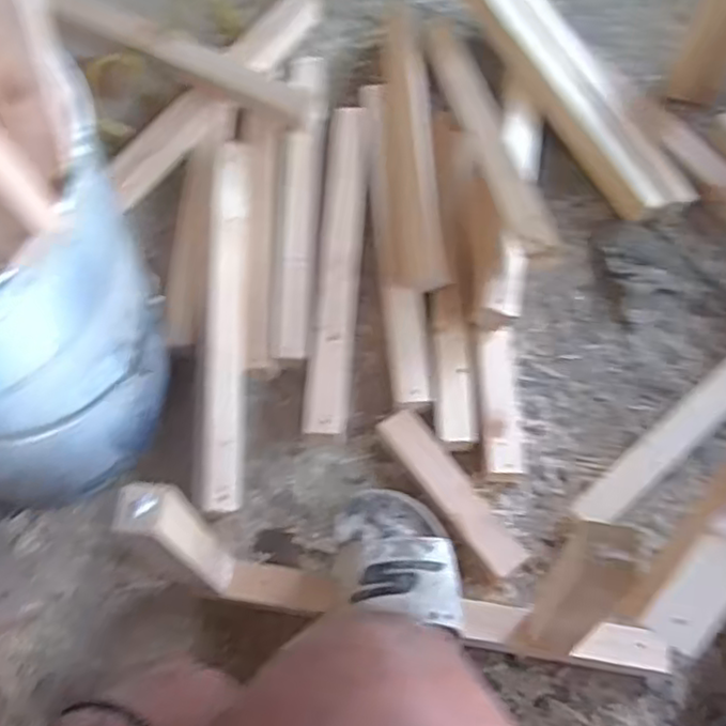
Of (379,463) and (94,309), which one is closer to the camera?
(94,309)

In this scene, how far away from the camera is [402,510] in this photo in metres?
0.687

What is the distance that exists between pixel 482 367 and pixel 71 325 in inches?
16.47

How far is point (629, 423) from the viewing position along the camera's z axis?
2.585 ft

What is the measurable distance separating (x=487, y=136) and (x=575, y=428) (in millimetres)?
355

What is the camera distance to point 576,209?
2.948ft

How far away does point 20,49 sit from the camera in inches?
16.06

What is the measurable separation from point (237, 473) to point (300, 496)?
0.228 feet

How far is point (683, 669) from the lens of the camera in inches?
26.24

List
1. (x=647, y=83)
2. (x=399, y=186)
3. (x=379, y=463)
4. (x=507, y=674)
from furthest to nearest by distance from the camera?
(x=647, y=83)
(x=399, y=186)
(x=379, y=463)
(x=507, y=674)

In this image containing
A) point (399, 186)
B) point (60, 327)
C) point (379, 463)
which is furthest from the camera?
point (399, 186)

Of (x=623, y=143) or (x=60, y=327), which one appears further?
(x=623, y=143)

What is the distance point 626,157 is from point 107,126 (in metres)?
0.666

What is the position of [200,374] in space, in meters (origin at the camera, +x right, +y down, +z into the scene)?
(-0.171, 0.013, 0.767)

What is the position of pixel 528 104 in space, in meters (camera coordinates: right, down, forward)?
(0.203, -0.317, 0.909)

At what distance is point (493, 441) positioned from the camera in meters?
0.742

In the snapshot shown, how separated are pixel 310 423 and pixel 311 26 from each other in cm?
58.1

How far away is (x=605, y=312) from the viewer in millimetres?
827

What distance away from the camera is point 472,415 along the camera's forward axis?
75.1 centimetres

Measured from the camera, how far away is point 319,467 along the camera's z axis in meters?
0.756

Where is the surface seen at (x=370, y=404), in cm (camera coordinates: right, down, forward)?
(0.8, 4.7, 81.7)

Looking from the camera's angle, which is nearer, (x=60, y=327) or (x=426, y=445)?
(x=60, y=327)

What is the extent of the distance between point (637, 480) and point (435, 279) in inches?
11.54
